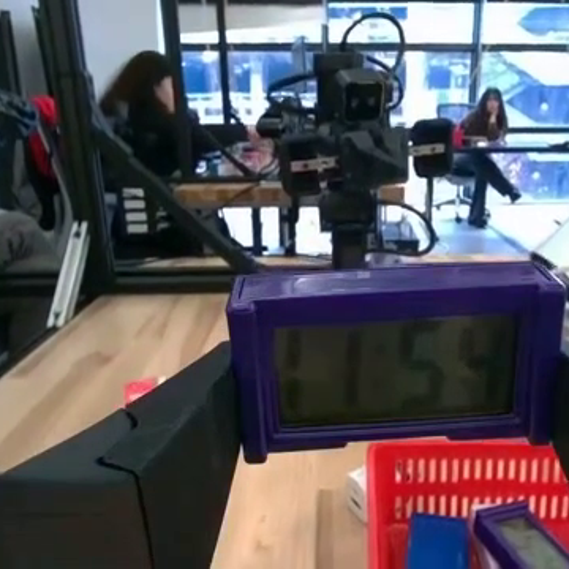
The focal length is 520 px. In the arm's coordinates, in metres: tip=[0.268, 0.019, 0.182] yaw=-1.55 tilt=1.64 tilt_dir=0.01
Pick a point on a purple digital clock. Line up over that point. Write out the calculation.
Purple digital clock: at (392, 375)
Spot straight below the gripper: (404, 368)
Gap right in the picture ≈ -0.003 m
Gap up in the picture ≈ -0.010 m
Picture right, in the arm's axes = (cos(yaw), sin(yaw)) = (cos(-1.55), sin(-1.55)) = (0.021, -1.000)
Picture up, in the arm's axes = (-sin(yaw), cos(yaw)) = (1.000, 0.021)
Move = gap right × picture right + gap up × picture up = -0.003 × (0.021, -1.000) + (-0.010) × (1.000, 0.021) = (-0.010, 0.003) m
New position = tip + move = (0.268, 0.019) + (-0.010, 0.003) = (0.258, 0.022) m
Length of the move = √((-0.010)² + 0.003²) = 0.010 m
Already lined up (within 0.02 m)? 0.010 < 0.02, so yes
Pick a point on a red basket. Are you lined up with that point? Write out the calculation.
Red basket: at (440, 476)
Spot straight below the gripper: (404, 368)
Gap right in the picture ≈ 0.037 m
Gap up in the picture ≈ 0.168 m, ignoring height (the point only appears below the landing spot because of the viewpoint)
Picture right, in the arm's axes = (cos(yaw), sin(yaw)) = (cos(-1.55), sin(-1.55)) = (0.021, -1.000)
Picture up, in the arm's axes = (-sin(yaw), cos(yaw)) = (1.000, 0.021)
Move = gap right × picture right + gap up × picture up = 0.037 × (0.021, -1.000) + 0.168 × (1.000, 0.021) = (0.169, -0.033) m
New position = tip + move = (0.268, 0.019) + (0.169, -0.033) = (0.437, -0.014) m
Length of the move = √(0.169² + (-0.033)²) = 0.172 m
Lined up (within 0.02 m)? 0.172 ≥ 0.02, so no
